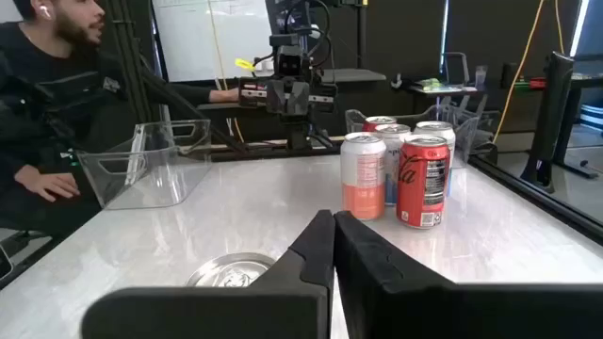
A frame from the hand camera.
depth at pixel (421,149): 0.387 meters
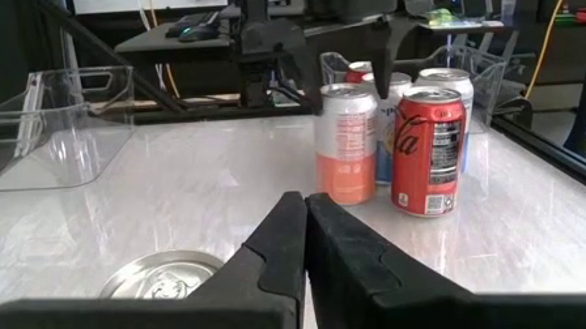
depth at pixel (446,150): 0.406 meters
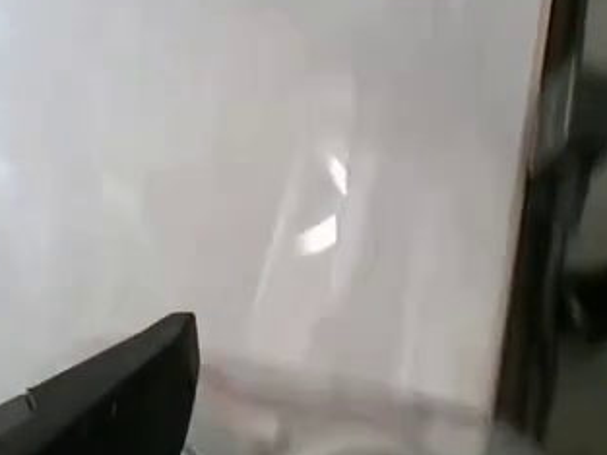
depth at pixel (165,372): 0.093 meters
